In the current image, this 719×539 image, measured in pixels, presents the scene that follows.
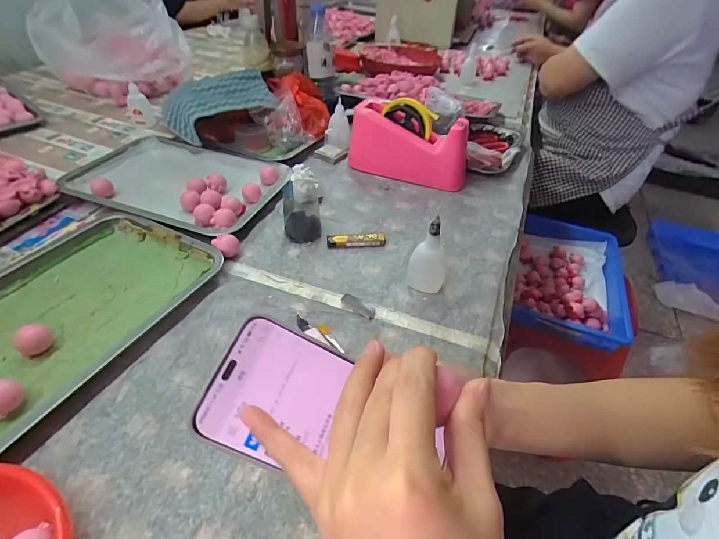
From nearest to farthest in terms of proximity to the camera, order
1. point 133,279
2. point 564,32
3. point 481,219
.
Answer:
point 133,279
point 481,219
point 564,32

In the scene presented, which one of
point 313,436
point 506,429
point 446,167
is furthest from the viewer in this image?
point 446,167

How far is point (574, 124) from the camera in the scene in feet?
3.216

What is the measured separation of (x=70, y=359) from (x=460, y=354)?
39.6 centimetres

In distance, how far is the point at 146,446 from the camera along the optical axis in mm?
320

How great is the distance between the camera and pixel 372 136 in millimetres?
649

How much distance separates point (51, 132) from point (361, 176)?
2.087 feet

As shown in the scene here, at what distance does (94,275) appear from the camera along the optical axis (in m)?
0.469

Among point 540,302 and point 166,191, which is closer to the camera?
point 166,191

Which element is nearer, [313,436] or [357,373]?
[357,373]

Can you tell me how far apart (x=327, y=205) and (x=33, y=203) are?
418 millimetres

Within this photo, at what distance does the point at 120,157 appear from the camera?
665 mm

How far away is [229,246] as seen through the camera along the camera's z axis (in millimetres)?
490

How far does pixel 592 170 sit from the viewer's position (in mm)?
967

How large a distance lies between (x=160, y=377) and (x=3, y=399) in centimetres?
12.3

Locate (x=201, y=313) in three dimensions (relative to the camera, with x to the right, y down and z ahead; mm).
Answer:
(-177, 49, 423)

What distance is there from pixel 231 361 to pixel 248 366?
0.010m

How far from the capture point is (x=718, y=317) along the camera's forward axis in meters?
1.491

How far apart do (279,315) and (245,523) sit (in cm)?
20.4

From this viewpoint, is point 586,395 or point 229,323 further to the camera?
point 229,323

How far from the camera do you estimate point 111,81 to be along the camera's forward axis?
86.1cm

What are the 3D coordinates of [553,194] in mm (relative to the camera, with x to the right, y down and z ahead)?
(508, -196, 991)

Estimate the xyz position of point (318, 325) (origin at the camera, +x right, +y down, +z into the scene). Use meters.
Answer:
(-0.045, 0.062, 0.418)
